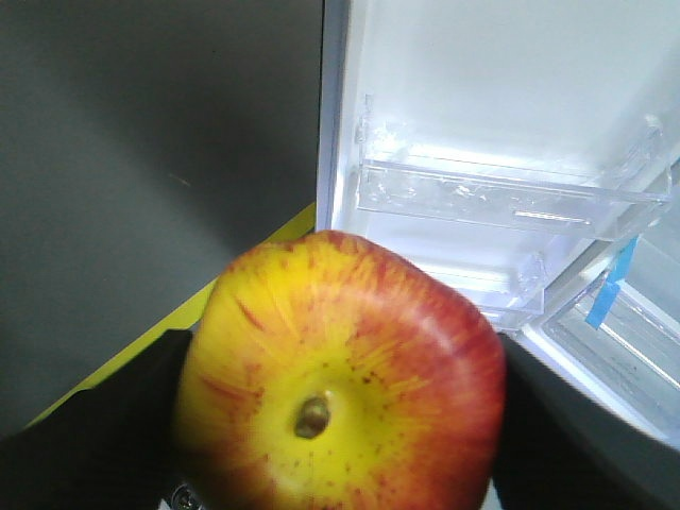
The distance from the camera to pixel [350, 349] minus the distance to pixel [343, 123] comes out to -15 inches.
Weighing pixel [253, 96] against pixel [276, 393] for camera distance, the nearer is pixel [276, 393].
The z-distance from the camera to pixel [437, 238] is 27 inches.
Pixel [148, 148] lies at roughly 54 inches from the camera.
